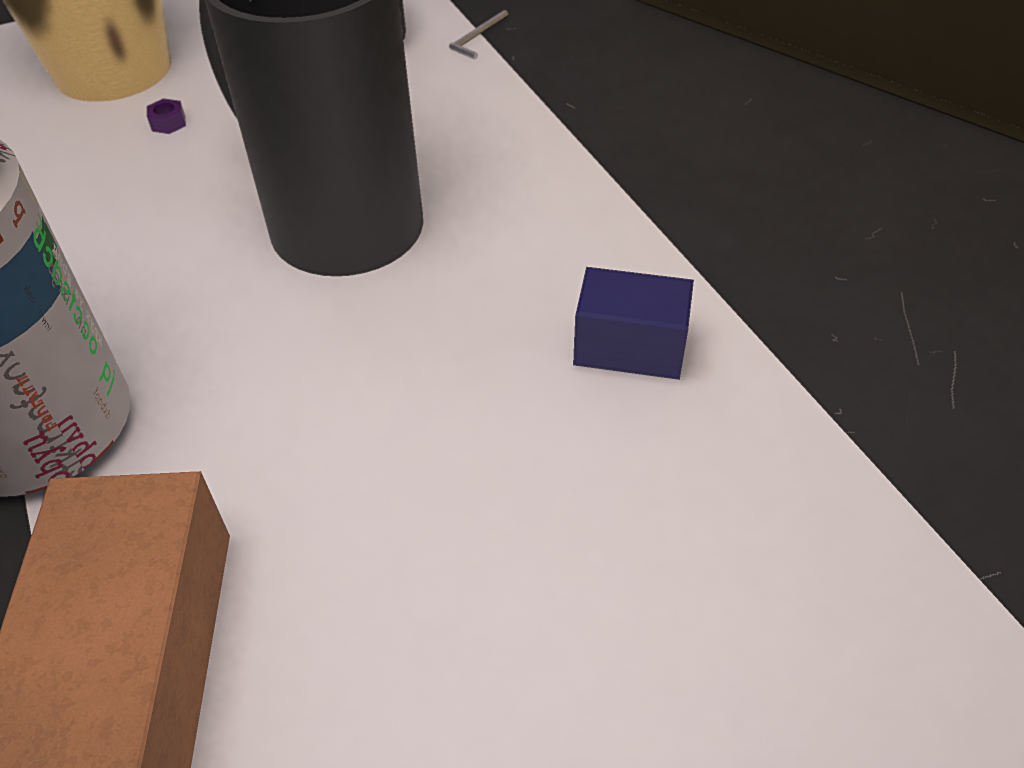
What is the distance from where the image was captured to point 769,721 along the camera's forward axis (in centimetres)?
26.5

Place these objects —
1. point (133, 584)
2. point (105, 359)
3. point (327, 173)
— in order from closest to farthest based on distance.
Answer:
point (133, 584) → point (105, 359) → point (327, 173)

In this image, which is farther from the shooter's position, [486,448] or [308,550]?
[486,448]

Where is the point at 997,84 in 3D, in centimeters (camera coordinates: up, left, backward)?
(13.3, -21.5, -42.5)

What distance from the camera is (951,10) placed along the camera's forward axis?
41.3 centimetres

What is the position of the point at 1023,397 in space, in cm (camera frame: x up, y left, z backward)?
(-0.5, -18.2, -34.0)

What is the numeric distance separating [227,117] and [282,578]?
26.1 centimetres

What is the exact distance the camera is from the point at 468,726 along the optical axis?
0.27 meters

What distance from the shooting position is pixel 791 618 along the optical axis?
0.29 metres

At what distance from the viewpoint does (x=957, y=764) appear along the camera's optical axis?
0.26 meters

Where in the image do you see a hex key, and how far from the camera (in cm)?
(474,34), 50.7 cm

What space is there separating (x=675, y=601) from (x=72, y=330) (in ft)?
0.66

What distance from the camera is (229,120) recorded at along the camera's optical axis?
463 millimetres

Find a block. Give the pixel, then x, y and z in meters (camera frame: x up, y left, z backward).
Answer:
(632, 322), at (0.021, -0.042, -0.330)

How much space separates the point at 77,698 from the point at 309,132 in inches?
7.78

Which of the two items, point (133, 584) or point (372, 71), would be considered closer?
point (133, 584)

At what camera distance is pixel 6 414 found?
0.29m

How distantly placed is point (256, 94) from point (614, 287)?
0.14 metres

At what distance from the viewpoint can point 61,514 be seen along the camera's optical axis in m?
0.27
